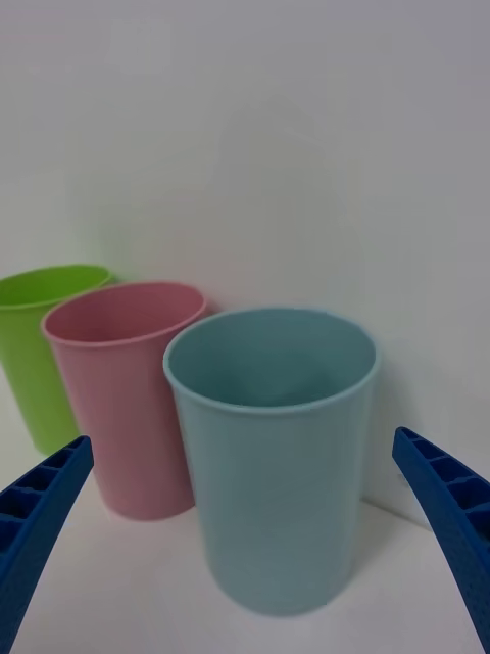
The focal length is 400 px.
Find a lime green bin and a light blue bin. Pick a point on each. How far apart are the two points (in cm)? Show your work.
Lime green bin: pixel (31, 369), depth ~ 47.6 cm
Light blue bin: pixel (275, 430), depth ~ 24.6 cm
Offset across the image ~ 27.2 cm
Depth offset = 47.6 - 24.6 = 23.0 cm
Distance = sqrt(offset across the image**2 + depth offset**2) = sqrt(27.2**2 + 23.0**2) = 35.6 cm
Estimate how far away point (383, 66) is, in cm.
28.6
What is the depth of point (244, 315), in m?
0.380
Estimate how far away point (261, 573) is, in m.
0.320
